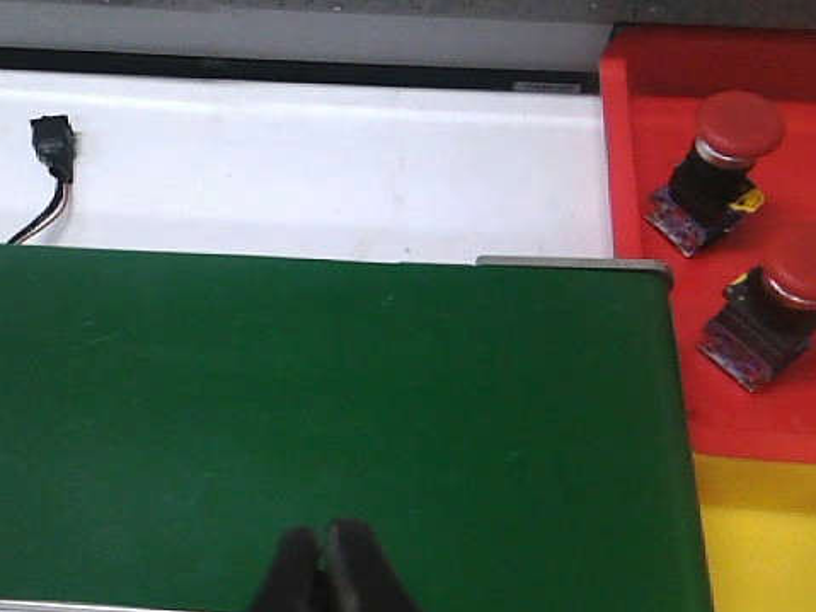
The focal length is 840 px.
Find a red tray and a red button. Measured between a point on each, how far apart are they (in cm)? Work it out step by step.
Red tray: at (813, 416), depth ≈ 37.5 cm
Red button: at (741, 125), depth ≈ 36.2 cm
Gap in the image plane ≈ 13.1 cm
Depth gap = 37.5 - 36.2 = 1.3 cm
Distance = √(gap in the image plane² + depth gap²) = √(13.1² + 1.3²) = 13.2 cm
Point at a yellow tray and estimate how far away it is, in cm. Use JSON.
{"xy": [787, 525], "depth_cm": 35.2}
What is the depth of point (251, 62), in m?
0.501
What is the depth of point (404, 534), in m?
0.291
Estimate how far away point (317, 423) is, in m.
0.312
